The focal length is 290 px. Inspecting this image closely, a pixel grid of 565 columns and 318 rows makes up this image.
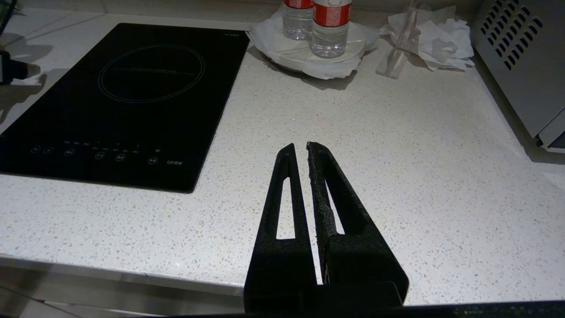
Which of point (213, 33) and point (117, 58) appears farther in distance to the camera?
point (213, 33)

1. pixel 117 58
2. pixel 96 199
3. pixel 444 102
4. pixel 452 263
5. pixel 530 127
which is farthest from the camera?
pixel 117 58

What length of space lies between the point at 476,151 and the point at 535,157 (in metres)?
0.085

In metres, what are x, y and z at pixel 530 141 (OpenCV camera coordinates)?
(0.375, -0.028, 0.432)

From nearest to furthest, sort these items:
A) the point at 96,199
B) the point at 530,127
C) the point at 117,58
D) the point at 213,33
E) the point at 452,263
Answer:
1. the point at 452,263
2. the point at 96,199
3. the point at 530,127
4. the point at 117,58
5. the point at 213,33

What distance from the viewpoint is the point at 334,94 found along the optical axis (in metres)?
0.491

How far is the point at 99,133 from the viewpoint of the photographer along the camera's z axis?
416mm

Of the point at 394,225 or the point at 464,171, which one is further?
the point at 464,171

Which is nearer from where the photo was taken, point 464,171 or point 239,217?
point 239,217

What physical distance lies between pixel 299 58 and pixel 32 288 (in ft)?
1.727

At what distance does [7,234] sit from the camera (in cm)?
32.0

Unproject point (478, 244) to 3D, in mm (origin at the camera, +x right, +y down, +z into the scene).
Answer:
(221, 96, 323)

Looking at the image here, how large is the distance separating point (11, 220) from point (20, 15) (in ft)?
1.945

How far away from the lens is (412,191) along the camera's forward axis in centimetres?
36.7

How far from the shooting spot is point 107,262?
302mm

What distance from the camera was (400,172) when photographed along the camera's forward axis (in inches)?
15.16

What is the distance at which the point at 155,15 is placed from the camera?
66.7cm

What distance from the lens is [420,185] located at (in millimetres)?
372

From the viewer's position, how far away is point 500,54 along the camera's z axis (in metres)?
0.486

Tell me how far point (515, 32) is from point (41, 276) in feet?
2.528

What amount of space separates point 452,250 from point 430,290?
5.8 centimetres

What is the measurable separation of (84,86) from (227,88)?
0.248m

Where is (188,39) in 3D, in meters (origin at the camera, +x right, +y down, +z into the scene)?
(-0.204, -0.255, 0.598)
